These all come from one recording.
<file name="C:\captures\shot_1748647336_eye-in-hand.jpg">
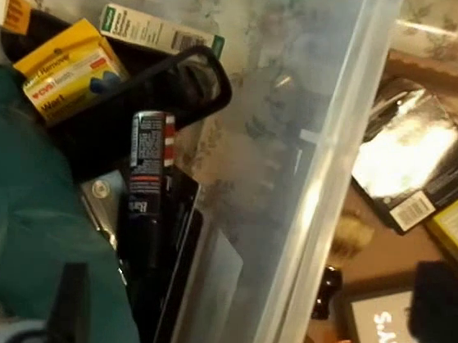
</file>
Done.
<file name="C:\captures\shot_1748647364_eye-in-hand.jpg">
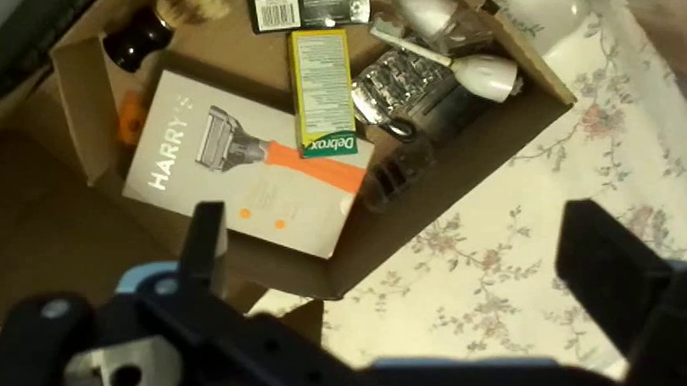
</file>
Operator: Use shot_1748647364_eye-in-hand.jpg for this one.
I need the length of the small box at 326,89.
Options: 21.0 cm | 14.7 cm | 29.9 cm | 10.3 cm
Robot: 10.3 cm
